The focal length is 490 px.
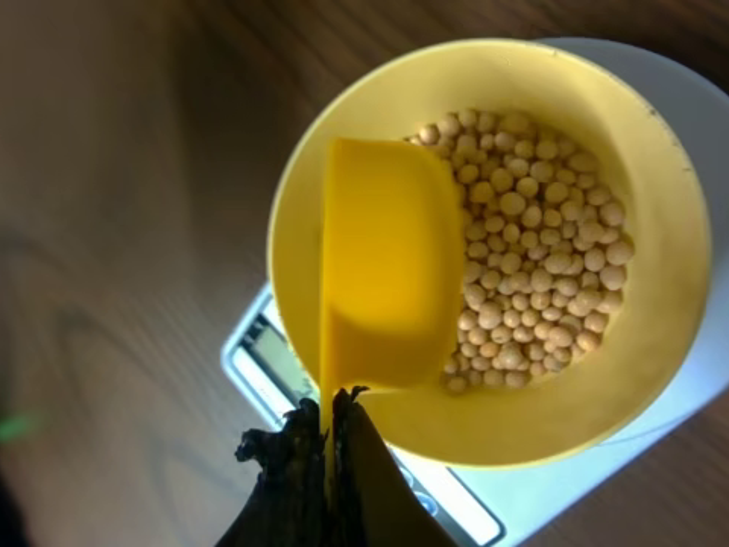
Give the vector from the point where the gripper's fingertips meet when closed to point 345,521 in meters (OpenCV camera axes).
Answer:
(0.008, -0.004, -0.034)

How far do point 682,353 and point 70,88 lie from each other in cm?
35.8

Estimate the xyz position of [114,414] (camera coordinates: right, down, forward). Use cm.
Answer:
(-16.4, 9.2, 30.8)

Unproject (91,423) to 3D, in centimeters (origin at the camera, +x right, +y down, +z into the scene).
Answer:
(-18.5, 10.2, 31.7)

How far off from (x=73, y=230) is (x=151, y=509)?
19.1 centimetres

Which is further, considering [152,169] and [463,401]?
[152,169]

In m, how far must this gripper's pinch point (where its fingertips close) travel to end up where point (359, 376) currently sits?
0.017

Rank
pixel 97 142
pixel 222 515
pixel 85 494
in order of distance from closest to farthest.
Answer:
pixel 222 515, pixel 97 142, pixel 85 494

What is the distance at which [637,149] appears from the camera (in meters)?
0.135

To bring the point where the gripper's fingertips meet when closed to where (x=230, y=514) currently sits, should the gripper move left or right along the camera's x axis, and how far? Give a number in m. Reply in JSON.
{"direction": "left", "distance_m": 0.067}

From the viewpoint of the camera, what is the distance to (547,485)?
193 mm

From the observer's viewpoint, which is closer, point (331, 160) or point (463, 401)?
point (331, 160)

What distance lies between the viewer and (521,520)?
198mm

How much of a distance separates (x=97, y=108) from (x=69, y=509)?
0.281 meters

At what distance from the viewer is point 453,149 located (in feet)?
0.564

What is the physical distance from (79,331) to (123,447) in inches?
3.27

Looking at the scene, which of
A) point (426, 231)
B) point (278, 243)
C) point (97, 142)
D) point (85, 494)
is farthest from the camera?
point (85, 494)

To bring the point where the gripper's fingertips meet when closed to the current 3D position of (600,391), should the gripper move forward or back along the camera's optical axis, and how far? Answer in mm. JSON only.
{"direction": "forward", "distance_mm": 50}

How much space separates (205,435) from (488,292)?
19.3 centimetres

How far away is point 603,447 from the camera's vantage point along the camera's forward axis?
0.607 feet

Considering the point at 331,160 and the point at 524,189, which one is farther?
the point at 524,189

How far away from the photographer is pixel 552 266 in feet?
0.534

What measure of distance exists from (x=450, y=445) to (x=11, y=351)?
0.353 metres

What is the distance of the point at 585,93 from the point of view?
0.135m

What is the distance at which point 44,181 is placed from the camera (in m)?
0.323

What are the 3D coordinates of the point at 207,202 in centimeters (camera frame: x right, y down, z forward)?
(-8.9, -4.0, 27.1)

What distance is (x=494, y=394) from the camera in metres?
0.174
